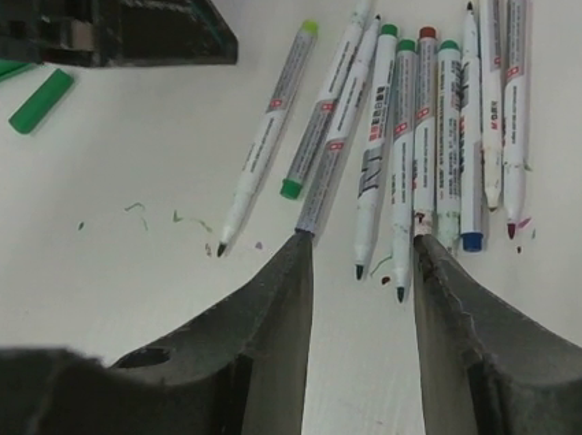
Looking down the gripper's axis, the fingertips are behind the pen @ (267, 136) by 0.13 meters.
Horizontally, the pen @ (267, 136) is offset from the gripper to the left.
